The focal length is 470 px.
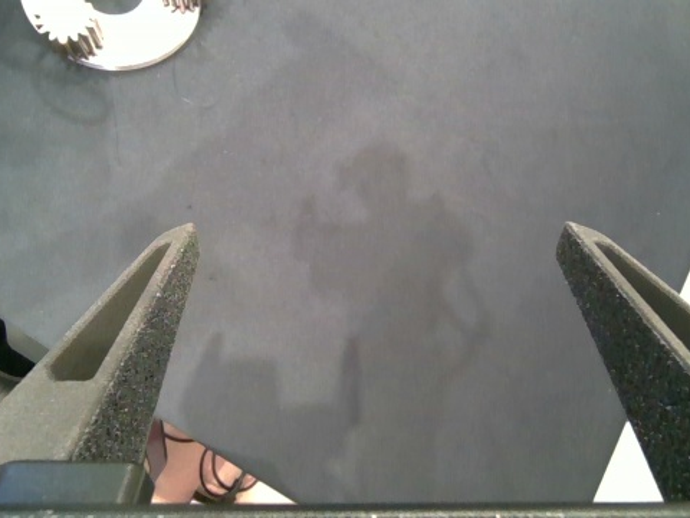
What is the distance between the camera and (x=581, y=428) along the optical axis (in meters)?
0.401

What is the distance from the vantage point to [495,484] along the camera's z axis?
379 mm

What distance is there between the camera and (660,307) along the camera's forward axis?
0.097m

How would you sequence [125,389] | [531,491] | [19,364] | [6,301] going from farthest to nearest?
[19,364], [531,491], [6,301], [125,389]

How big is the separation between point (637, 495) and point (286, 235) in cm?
37.3

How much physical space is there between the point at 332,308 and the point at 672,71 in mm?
427

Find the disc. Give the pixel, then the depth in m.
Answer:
(115,45), 0.367 m

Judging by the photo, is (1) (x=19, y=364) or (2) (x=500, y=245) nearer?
(2) (x=500, y=245)

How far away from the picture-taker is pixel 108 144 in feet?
1.185

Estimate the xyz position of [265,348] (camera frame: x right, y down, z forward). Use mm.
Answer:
(-62, 70, 360)

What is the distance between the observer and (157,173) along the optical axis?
365 mm

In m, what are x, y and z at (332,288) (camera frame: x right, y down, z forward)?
(-0.010, 0.024, 0.378)

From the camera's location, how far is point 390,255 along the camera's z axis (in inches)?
15.40

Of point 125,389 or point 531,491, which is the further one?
point 531,491

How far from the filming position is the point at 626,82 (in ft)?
1.528

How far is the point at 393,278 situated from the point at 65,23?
0.327m

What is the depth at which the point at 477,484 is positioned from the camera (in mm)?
376

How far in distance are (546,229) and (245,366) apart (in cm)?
28.8
